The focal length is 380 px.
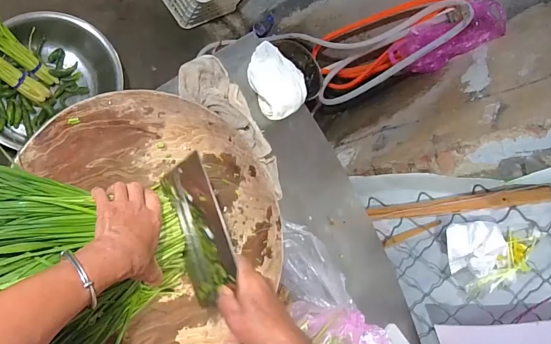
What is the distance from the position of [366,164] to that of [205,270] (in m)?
0.729

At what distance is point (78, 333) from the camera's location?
14.79 inches

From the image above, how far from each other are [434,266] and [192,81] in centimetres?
86.3

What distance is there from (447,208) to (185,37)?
1305 mm

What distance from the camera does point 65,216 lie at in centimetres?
39.8

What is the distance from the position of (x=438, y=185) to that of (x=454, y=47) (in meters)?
0.557

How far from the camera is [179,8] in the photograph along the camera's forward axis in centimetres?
156.8

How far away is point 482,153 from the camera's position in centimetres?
80.0

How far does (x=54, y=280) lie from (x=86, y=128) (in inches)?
10.81

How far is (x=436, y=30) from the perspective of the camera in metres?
1.174

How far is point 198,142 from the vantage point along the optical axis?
60.0cm

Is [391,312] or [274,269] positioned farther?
[391,312]

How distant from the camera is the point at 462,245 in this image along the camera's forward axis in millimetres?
913

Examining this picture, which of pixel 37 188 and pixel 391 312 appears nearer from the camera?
pixel 37 188

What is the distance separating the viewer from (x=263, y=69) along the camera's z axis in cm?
78.2

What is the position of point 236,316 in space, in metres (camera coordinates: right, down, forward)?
(-0.037, 0.161, 0.401)

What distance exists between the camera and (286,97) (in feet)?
2.576

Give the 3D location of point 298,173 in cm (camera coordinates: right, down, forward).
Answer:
(5.3, 0.3, 85.3)

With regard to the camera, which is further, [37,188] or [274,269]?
[274,269]

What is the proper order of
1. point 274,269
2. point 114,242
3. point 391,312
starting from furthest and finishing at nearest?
1. point 391,312
2. point 274,269
3. point 114,242

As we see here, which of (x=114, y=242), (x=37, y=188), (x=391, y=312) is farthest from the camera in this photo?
(x=391, y=312)

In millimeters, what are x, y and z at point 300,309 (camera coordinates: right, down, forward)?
(59, 257, 697)

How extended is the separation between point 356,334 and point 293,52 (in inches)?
51.84
